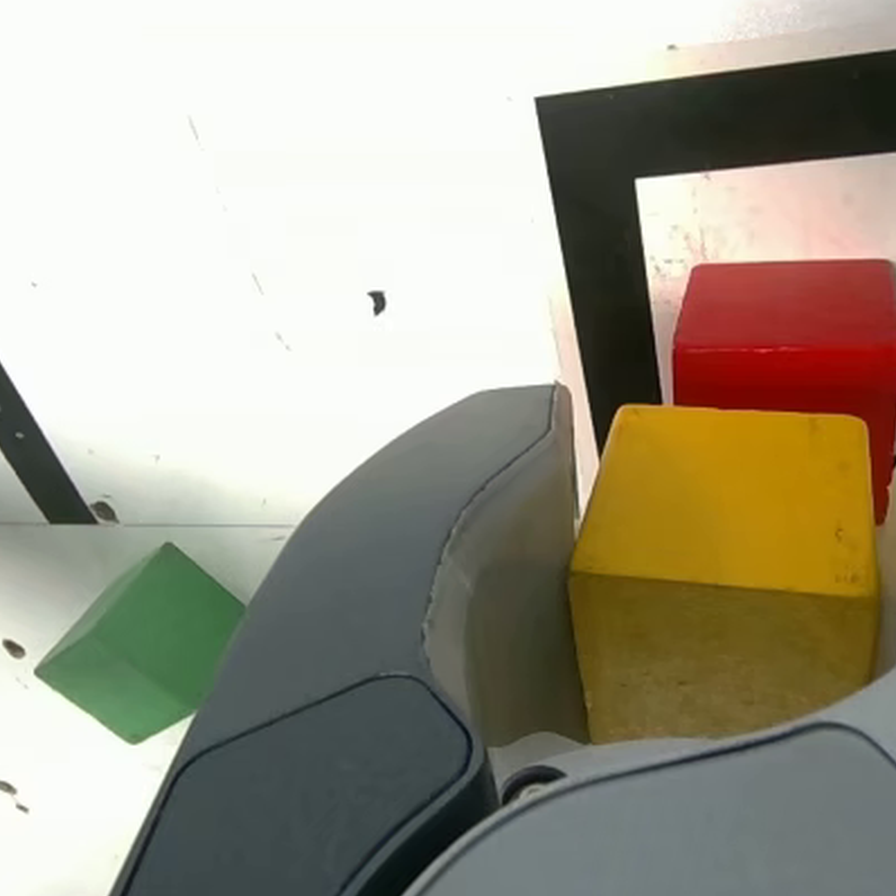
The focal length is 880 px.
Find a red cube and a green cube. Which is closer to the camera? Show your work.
Red cube: at (786, 336), depth ≈ 15.6 cm
Green cube: at (142, 642), depth ≈ 25.9 cm
Depths: 15.6 < 25.9
Closer: red cube
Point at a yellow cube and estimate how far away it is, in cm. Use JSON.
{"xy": [726, 568], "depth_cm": 10.8}
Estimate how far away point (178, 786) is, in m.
0.069
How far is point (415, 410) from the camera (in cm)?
22.8
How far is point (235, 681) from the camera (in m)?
0.077
